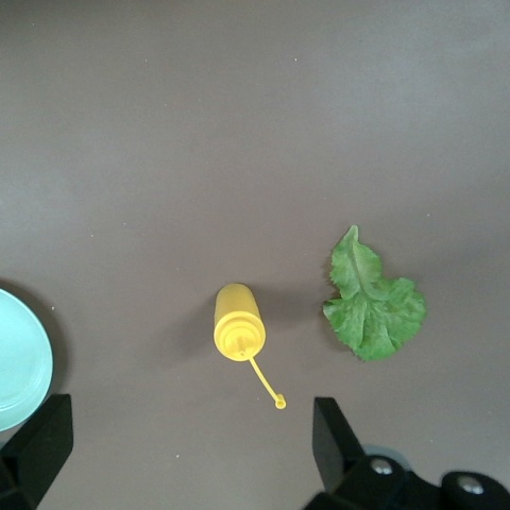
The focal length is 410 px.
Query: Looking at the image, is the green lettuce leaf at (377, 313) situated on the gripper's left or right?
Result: right
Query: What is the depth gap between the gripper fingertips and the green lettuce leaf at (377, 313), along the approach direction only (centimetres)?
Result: 34.5 centimetres
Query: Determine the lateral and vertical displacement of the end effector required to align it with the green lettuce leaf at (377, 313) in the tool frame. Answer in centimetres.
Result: 20.7 centimetres right; 5.2 centimetres down
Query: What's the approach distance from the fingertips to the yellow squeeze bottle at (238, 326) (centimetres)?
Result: 20.4 centimetres
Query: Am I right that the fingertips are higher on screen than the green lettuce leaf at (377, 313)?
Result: no
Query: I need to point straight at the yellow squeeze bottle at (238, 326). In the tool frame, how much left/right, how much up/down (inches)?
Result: 1.0 inches right; 1.0 inches down
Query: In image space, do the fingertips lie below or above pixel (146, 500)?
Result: above
